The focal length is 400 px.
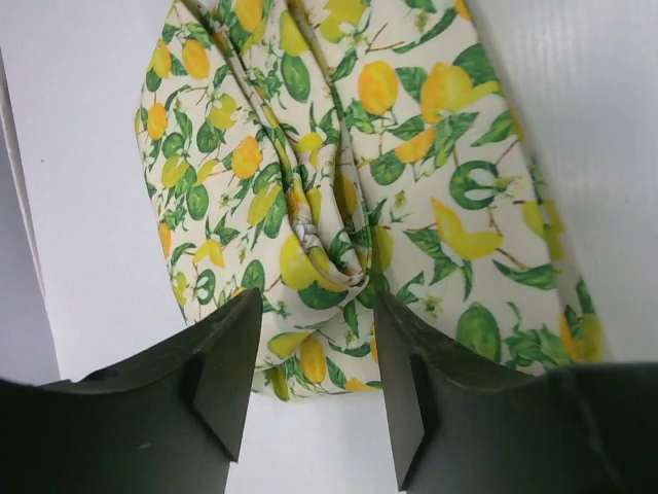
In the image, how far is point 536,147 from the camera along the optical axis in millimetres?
142

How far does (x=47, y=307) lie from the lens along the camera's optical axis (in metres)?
0.572

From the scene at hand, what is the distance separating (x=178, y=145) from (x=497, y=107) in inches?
7.42

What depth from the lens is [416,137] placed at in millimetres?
159

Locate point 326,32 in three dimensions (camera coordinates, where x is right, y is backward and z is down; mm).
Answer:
(-3, -185, -102)

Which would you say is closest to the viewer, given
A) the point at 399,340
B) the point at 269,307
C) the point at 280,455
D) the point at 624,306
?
the point at 399,340

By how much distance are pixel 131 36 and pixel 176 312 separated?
0.218 m

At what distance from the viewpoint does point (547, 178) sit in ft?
0.461

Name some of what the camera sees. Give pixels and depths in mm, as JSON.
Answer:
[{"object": "skirt", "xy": [339, 185], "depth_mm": 178}]

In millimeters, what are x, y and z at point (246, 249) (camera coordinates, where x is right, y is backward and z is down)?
(-39, -184, -1)

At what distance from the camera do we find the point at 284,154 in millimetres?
198

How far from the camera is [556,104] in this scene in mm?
136

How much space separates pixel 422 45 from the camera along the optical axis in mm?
154

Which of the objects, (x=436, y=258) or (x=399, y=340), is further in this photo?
(x=436, y=258)

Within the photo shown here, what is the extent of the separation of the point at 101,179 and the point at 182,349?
14.20 inches

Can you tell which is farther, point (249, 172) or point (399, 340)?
point (249, 172)

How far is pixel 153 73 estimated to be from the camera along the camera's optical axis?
25.9 cm

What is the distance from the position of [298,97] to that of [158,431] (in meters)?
0.172
